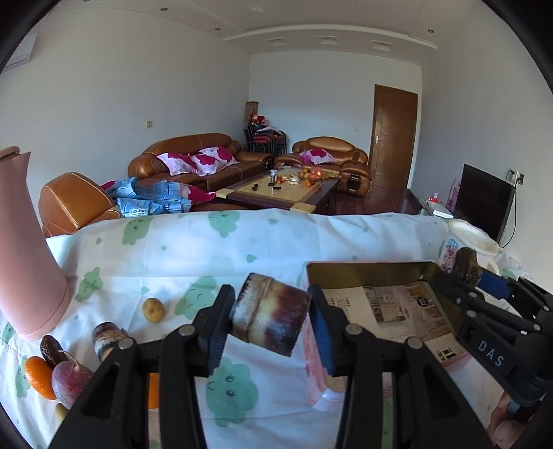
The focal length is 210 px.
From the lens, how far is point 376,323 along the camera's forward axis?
0.674 feet

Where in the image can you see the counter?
(270, 241)

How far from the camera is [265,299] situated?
0.091 m

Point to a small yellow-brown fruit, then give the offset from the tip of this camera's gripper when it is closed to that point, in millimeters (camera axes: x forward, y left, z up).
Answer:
(153,309), offset (61, 124, -44)

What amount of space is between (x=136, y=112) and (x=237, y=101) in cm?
230.5

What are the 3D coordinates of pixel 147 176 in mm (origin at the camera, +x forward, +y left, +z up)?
(2000, 1367, 662)

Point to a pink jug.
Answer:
(27, 262)

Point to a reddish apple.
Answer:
[70,383]

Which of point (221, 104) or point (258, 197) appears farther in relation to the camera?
point (221, 104)

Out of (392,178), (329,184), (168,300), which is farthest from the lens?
(392,178)

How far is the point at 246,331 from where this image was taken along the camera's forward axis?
8.8 centimetres

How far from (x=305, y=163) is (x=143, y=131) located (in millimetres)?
2445

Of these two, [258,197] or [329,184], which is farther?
[329,184]

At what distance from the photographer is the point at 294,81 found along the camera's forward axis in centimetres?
345.5

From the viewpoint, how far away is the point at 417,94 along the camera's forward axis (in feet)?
8.762

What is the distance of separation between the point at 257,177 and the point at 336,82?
10.033 ft

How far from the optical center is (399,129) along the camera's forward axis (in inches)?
125.66

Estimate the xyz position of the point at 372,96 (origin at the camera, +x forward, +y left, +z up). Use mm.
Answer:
(3081, -1978, 2706)

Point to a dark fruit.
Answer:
(49,349)

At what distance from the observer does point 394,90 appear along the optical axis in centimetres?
284.3

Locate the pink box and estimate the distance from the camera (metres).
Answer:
(397,311), 0.220 metres

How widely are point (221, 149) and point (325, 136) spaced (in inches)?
77.73

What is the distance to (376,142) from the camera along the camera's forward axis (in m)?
3.494
